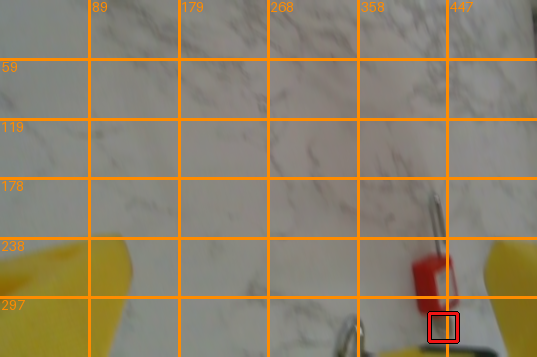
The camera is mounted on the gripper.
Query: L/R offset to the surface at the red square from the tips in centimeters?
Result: right: 12.5
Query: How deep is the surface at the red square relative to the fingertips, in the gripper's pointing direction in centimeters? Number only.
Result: 14.6
